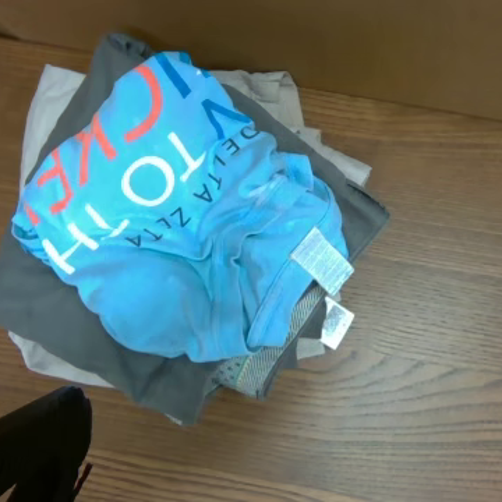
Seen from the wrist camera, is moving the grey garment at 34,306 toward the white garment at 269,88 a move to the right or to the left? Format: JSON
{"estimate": "right"}
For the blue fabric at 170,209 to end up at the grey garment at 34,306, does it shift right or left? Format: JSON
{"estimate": "left"}
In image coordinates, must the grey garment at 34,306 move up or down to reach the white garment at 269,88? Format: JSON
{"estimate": "up"}
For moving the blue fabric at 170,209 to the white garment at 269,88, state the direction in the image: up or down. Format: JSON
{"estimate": "up"}
